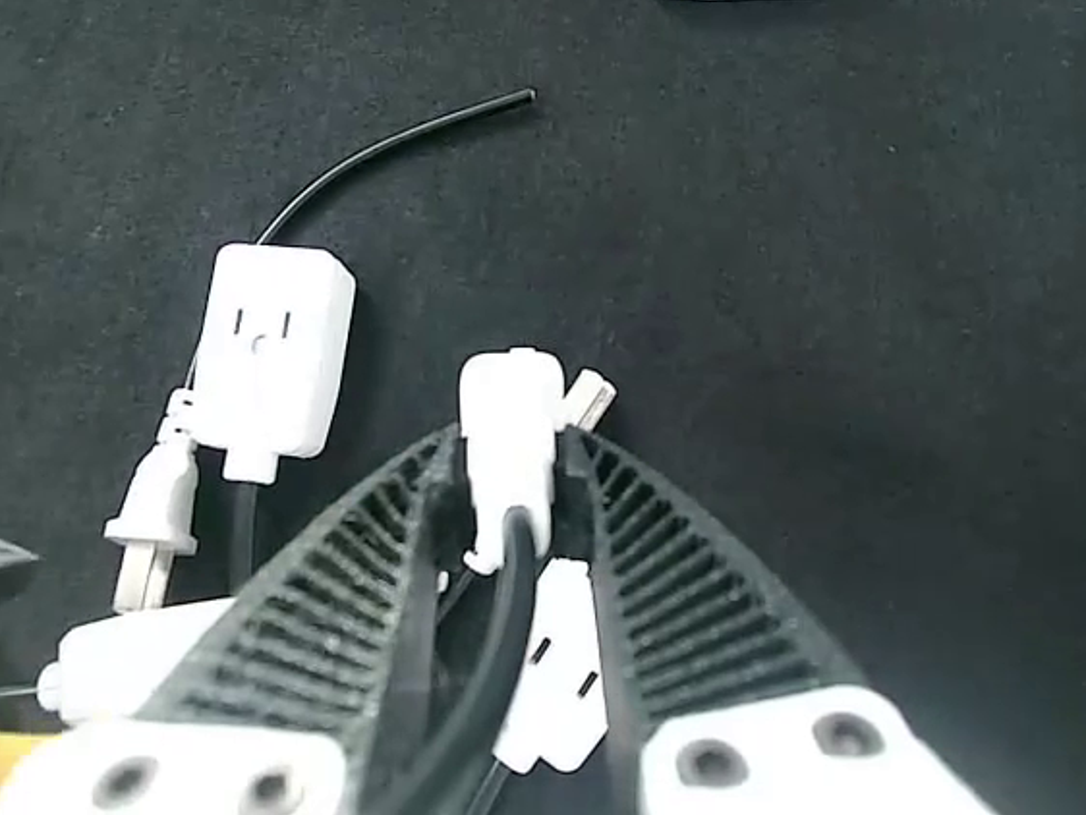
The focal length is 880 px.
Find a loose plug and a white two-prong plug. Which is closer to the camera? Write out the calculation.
Loose plug: pixel (142, 530), depth ≈ 19.6 cm
White two-prong plug: pixel (509, 421), depth ≈ 12.9 cm
Depths: 12.9 < 19.6
Closer to the camera: white two-prong plug
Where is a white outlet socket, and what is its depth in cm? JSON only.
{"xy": [271, 350], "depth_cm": 20.6}
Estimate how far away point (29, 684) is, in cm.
20.5
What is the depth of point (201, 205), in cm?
23.9
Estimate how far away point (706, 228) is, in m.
0.229
